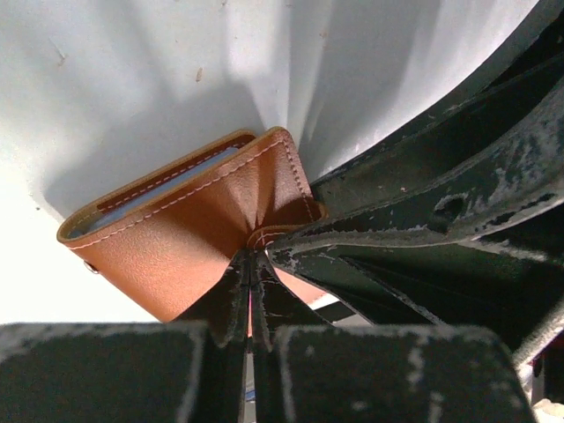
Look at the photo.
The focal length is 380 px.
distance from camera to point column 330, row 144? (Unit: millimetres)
147mm

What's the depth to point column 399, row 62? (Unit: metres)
0.134m

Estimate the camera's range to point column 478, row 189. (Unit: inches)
2.9in

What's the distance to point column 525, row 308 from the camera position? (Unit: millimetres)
84mm

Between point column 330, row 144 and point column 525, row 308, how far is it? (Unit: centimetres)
8.5cm

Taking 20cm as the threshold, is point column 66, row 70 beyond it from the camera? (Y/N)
N

